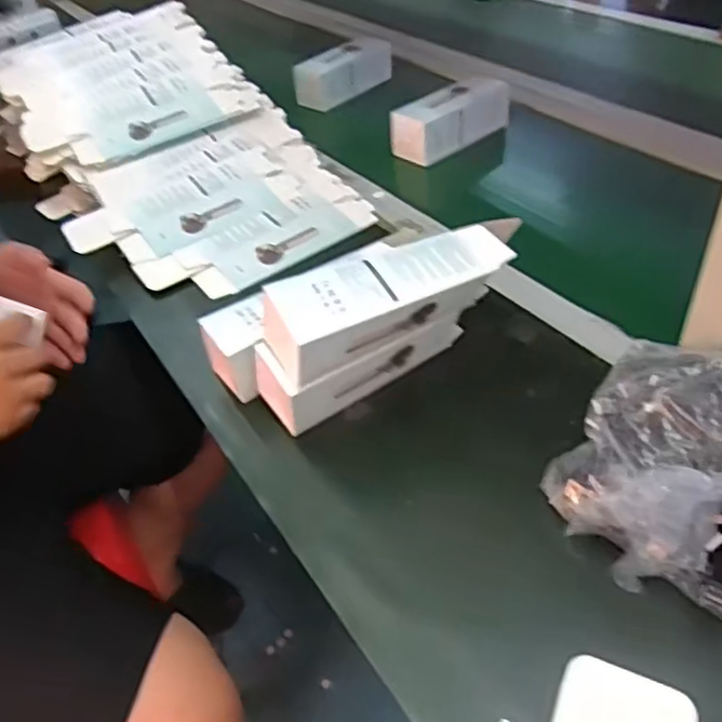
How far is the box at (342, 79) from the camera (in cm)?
111.8
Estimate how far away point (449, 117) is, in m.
0.91
